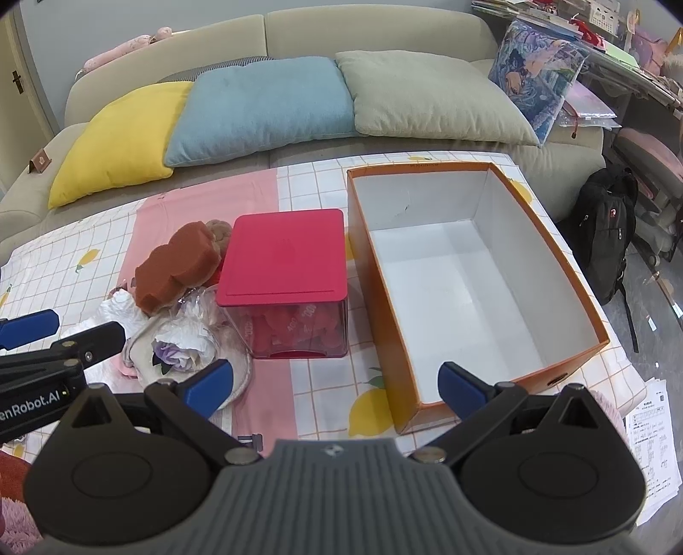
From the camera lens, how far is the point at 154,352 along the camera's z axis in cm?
30.7

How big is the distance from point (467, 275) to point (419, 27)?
1.167 m

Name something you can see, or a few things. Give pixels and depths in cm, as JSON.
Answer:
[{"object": "orange box", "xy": [484, 284], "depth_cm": 41.3}]

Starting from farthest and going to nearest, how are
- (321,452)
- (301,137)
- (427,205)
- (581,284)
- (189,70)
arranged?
(189,70) > (301,137) > (427,205) > (581,284) > (321,452)

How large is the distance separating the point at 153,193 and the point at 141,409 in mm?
684

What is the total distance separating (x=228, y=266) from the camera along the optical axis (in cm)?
29.7

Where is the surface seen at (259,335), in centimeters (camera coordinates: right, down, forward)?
(-8.1, 4.9, 32.4)

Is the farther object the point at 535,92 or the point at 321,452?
the point at 535,92

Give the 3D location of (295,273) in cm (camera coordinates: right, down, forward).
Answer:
(-3.8, -1.3, 28.8)

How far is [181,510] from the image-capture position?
3.9 centimetres

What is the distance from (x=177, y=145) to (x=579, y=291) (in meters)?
0.736

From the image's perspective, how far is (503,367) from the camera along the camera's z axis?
34.2 cm

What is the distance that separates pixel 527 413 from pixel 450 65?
0.939 m

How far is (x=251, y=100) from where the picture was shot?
0.596m

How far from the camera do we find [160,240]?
0.499 m

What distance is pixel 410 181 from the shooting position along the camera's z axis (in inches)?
16.11

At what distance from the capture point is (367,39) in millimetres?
968

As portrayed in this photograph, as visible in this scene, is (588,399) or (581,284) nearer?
(588,399)
